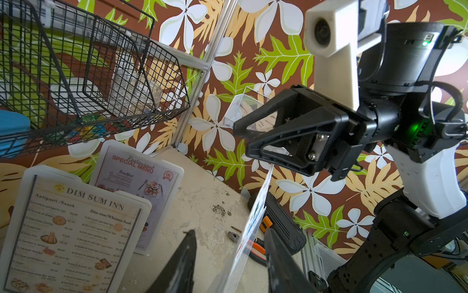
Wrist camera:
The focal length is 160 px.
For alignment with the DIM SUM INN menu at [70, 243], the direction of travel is left.
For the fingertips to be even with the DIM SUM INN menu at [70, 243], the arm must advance 9.9 centimetres.
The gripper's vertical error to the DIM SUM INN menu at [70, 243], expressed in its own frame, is 15.3 centimetres down.
